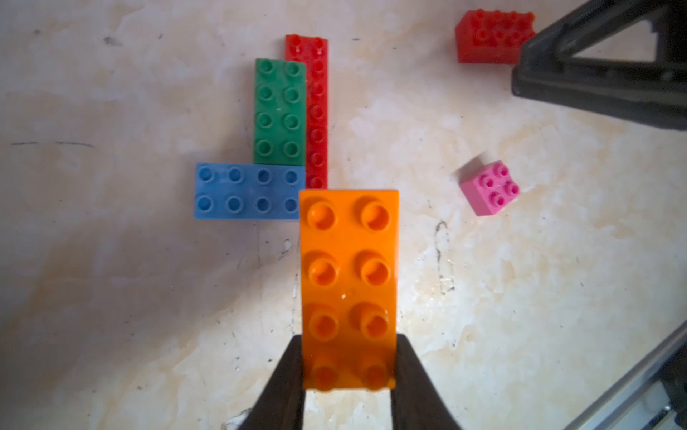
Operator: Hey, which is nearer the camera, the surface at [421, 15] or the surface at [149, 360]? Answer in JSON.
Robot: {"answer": "surface at [149, 360]"}
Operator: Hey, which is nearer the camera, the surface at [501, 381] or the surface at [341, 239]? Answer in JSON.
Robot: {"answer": "surface at [341, 239]"}
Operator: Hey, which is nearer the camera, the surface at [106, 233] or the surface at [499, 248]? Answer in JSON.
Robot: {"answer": "surface at [106, 233]"}
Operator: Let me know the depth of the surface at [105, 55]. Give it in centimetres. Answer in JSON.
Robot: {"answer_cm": 17.1}
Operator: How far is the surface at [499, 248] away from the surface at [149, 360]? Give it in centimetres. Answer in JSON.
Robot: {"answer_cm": 28.1}
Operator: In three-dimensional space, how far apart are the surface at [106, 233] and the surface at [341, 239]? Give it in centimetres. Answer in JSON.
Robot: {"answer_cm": 18.6}
